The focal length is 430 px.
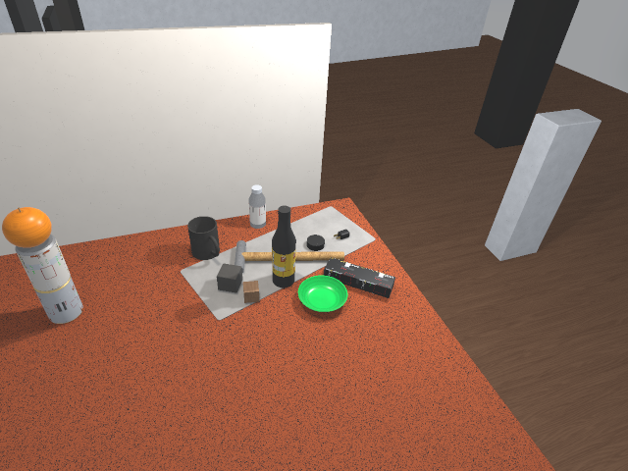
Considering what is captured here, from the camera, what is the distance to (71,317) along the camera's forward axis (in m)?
1.002

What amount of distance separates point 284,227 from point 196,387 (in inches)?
15.64

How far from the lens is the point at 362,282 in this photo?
1.123m

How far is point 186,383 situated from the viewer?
90.3cm

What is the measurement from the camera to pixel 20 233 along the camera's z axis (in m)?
0.830

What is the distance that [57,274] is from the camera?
0.923 metres

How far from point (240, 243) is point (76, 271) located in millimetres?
436

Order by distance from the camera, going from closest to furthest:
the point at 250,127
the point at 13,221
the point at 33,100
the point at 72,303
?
the point at 13,221, the point at 72,303, the point at 33,100, the point at 250,127

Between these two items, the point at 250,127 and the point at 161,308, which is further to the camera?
the point at 250,127

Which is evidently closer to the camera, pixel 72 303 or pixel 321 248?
pixel 72 303

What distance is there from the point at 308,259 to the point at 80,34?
2.872 feet

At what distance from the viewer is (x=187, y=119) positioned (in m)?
1.422

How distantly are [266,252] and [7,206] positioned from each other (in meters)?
0.889

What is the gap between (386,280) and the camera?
112.4cm

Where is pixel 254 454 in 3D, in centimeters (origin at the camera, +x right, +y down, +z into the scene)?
(-11.0, 40.5, 79.7)

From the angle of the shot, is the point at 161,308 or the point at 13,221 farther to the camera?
the point at 161,308

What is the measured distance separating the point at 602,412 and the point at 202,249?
1633 mm

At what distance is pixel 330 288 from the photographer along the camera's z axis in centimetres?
113.0

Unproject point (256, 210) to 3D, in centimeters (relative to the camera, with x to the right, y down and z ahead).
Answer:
(-17.0, -7.4, 128.0)

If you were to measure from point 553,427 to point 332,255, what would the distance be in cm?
114.2

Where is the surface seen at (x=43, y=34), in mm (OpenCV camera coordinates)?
(-721, -535, 1150)

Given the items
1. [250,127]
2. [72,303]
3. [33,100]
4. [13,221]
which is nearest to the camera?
[13,221]

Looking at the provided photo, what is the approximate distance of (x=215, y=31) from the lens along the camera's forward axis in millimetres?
1291
